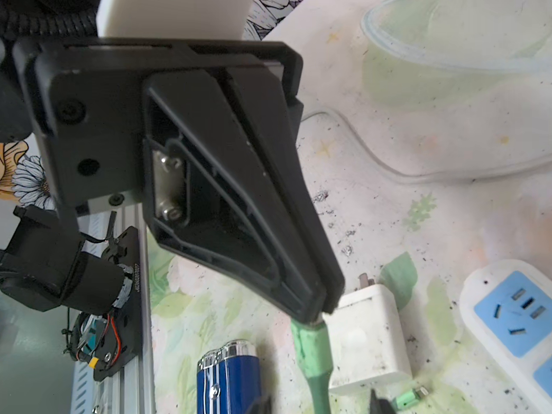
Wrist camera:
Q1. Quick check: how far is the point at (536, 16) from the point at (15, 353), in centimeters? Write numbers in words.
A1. eighty centimetres

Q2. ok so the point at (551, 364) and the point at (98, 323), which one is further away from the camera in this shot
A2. the point at (98, 323)

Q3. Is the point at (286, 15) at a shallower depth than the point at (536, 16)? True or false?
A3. false

